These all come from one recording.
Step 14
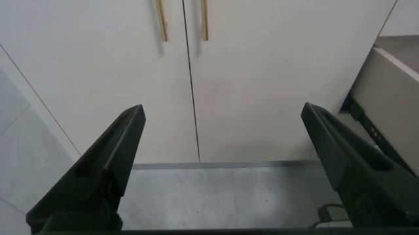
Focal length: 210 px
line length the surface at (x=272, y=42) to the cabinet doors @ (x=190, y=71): 0.187 m
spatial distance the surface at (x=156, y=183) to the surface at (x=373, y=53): 0.754 m
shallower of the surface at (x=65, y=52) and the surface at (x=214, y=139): the surface at (x=65, y=52)
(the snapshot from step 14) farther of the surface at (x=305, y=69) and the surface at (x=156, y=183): the surface at (x=156, y=183)
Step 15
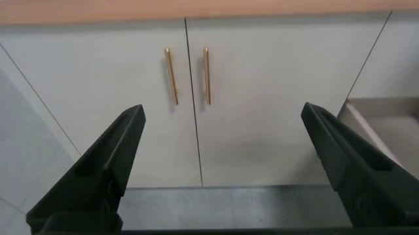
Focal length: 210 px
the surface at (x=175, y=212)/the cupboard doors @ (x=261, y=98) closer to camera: the cupboard doors @ (x=261, y=98)
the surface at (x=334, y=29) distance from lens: 0.419 m
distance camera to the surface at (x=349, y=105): 0.566 m
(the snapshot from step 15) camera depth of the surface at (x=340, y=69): 0.485 m
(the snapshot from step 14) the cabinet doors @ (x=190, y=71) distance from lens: 0.483 m
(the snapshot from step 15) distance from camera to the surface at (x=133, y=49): 0.438 m
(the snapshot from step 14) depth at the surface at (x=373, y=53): 0.468 m
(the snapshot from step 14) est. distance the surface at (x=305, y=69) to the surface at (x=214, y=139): 0.313 m
